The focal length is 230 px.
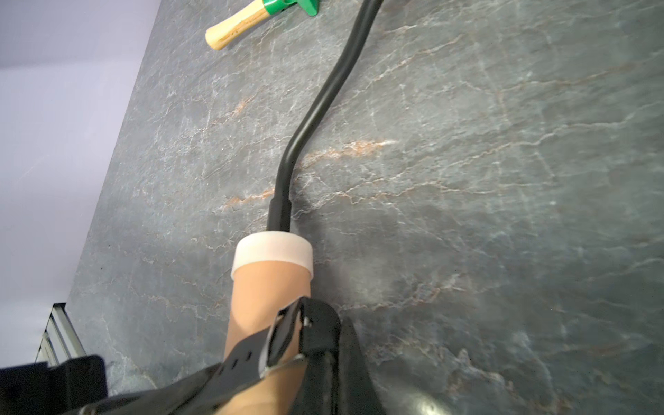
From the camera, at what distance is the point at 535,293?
0.10 metres

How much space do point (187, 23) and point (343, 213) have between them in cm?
43.3

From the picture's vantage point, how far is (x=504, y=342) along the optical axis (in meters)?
0.10

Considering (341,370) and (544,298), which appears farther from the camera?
(544,298)

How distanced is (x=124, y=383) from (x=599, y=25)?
460mm

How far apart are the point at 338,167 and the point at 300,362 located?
0.11m

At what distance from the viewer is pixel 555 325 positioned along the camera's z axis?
0.312 ft

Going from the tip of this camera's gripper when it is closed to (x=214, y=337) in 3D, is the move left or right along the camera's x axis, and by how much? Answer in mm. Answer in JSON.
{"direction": "left", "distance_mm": 101}

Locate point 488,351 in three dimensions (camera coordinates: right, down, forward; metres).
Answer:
(0.069, 0.063, 0.104)

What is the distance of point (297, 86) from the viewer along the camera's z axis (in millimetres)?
205

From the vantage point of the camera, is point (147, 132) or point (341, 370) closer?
point (341, 370)

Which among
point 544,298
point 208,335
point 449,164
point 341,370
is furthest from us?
point 208,335

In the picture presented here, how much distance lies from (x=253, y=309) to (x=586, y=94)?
174 mm

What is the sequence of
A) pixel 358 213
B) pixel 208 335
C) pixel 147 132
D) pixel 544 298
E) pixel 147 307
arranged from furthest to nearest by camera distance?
1. pixel 147 132
2. pixel 147 307
3. pixel 208 335
4. pixel 358 213
5. pixel 544 298

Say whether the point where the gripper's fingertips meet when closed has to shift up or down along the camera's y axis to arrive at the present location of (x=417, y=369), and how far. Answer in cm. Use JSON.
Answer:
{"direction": "down", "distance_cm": 2.8}

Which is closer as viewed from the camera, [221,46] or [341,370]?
[341,370]

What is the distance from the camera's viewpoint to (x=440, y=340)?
114 millimetres

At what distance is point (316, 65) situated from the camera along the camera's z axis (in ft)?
0.65

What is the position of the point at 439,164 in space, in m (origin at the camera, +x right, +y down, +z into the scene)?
(0.059, -0.020, 0.131)

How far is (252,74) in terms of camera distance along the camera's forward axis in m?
0.25

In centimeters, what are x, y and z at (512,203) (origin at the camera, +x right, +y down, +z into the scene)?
(8.5, 0.1, 11.1)

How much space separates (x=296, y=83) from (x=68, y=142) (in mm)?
529

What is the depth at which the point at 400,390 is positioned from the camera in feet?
0.39

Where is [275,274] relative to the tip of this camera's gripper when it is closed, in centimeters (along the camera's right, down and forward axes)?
(-2.8, -2.0, 1.1)

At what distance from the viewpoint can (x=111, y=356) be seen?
27.8 cm

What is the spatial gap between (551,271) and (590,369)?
0.03 metres

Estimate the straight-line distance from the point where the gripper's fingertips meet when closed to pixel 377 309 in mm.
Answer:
45
